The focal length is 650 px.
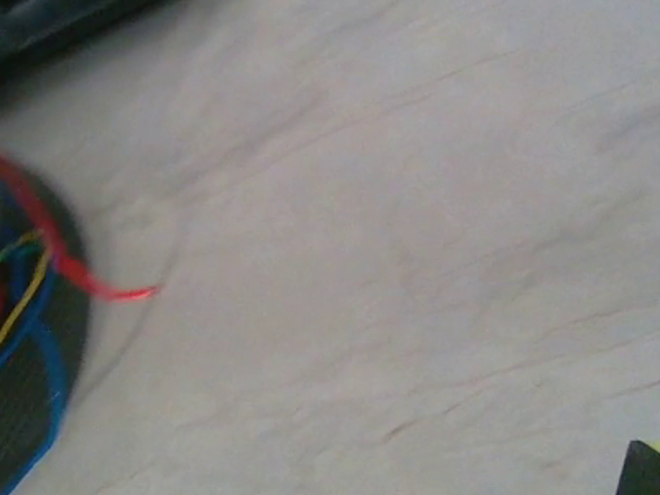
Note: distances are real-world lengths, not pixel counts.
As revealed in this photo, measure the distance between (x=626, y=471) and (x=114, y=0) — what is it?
300 millimetres

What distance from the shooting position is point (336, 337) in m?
0.25

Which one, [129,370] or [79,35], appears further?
[79,35]

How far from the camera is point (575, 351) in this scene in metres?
0.23

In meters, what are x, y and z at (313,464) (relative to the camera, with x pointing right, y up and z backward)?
(-0.006, -0.077, -0.232)

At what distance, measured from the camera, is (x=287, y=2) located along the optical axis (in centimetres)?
31.9

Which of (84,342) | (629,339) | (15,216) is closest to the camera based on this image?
(629,339)

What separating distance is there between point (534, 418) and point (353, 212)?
0.337ft

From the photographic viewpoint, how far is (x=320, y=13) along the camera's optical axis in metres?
0.31

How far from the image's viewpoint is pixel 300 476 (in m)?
0.23

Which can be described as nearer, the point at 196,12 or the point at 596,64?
the point at 596,64

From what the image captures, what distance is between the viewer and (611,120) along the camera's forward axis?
0.26m

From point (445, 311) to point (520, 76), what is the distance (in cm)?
10.6

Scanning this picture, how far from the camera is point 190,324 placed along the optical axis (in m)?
0.26

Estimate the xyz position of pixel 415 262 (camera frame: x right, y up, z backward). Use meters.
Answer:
(0.033, -0.006, -0.252)

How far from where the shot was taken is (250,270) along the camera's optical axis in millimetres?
267

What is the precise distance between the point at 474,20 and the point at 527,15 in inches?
0.87

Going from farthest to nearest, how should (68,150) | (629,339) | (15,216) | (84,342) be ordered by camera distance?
(68,150) > (15,216) > (84,342) > (629,339)

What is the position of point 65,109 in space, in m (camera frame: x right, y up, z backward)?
(-0.139, 0.073, -0.329)

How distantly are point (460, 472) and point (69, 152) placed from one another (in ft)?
0.77

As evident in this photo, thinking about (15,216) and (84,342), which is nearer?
(84,342)

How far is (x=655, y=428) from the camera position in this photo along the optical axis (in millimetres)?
212

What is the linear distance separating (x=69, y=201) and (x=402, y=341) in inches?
6.85
